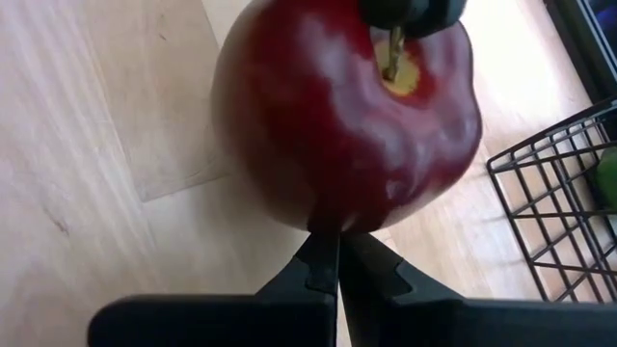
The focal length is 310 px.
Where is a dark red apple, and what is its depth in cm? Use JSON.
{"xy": [350, 144], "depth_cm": 6.4}
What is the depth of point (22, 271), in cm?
9.1
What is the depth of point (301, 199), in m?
0.075
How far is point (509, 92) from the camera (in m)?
0.221
